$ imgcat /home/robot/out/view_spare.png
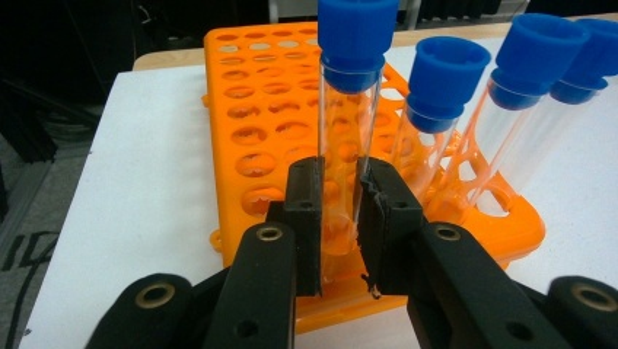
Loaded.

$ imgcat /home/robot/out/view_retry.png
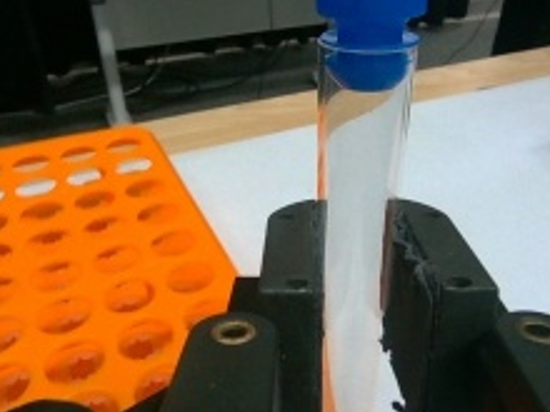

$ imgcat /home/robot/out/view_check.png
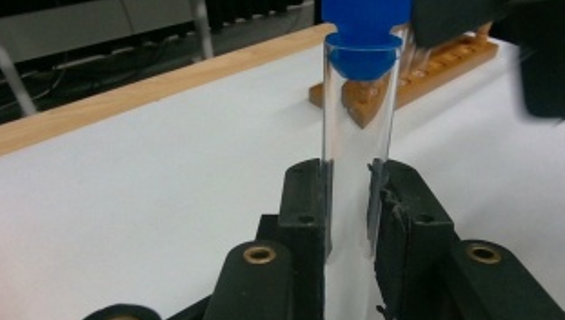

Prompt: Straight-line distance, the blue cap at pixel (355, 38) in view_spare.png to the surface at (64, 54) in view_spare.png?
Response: 52.6 inches

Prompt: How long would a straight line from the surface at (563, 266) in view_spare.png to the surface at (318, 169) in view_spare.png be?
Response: 6.3 inches

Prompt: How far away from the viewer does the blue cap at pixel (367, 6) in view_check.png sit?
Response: 2.3 inches

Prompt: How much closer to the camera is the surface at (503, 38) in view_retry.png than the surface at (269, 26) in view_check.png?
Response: 36.7 inches

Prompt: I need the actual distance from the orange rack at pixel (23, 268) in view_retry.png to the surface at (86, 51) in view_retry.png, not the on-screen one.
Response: 78.2 inches

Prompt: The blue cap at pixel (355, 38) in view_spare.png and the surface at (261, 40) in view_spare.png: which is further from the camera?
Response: The surface at (261, 40) in view_spare.png

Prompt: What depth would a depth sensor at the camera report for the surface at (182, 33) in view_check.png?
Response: 88.3 inches

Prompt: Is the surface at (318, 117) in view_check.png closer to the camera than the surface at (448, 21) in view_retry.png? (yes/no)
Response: Yes

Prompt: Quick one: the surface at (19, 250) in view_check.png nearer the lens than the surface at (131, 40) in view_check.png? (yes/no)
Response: Yes

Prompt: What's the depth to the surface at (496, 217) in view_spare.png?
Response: 4.9 inches

